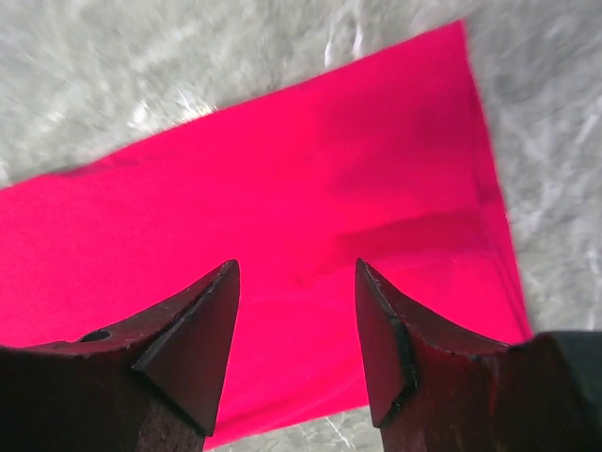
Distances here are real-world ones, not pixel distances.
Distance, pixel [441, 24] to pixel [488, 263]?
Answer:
Approx. 137 millimeters.
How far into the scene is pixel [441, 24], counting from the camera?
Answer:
Approx. 184 millimeters.
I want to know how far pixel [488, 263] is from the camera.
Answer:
Approx. 224 millimeters.
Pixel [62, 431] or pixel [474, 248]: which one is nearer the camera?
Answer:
Pixel [62, 431].
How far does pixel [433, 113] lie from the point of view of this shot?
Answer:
Approx. 197 millimeters.
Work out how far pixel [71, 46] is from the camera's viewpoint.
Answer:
Approx. 192 millimeters.
